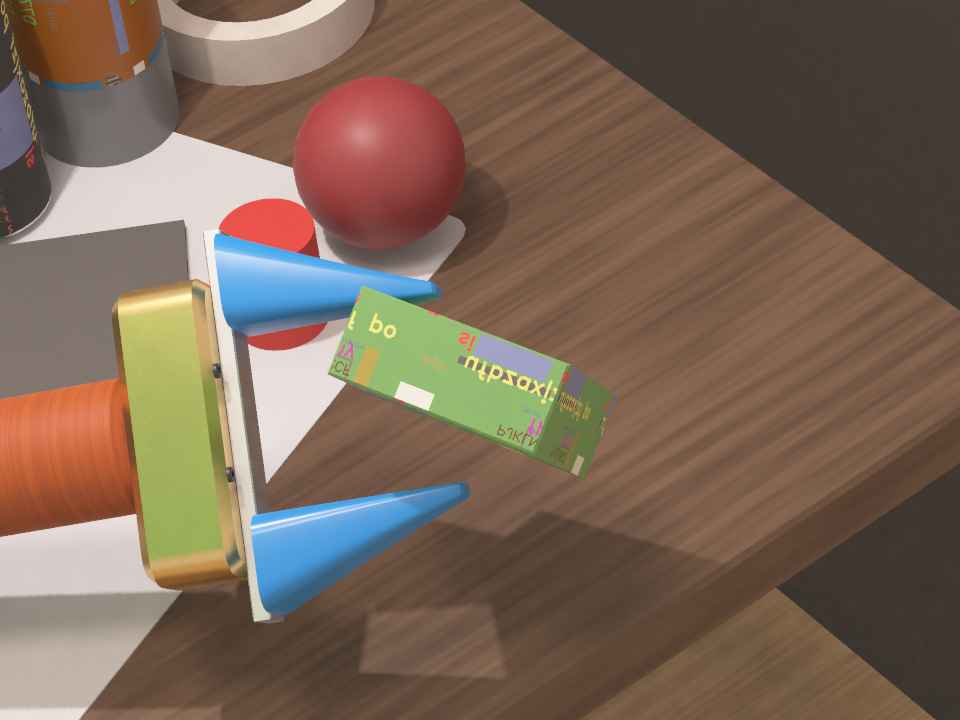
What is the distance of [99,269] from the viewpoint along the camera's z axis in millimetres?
1179

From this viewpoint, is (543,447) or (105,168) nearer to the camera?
(543,447)

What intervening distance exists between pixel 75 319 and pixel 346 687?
0.217m

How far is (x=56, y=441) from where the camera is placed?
3.191 ft

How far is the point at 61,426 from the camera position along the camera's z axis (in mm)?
974

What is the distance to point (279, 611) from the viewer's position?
3.188 feet

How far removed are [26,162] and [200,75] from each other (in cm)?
10.8

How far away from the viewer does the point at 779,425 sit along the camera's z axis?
1092 millimetres

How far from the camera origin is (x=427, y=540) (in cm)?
106.7

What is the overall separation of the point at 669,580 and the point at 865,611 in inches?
29.08

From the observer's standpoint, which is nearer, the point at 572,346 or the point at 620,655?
the point at 620,655

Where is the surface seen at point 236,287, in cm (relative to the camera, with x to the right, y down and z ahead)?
(-7.8, -2.3, 97.2)

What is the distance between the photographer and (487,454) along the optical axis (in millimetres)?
1095

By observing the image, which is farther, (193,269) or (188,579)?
(193,269)

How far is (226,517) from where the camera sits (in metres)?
0.963

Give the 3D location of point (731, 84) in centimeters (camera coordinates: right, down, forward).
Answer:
(13.3, -14.5, 159.1)

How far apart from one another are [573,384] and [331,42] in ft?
1.214
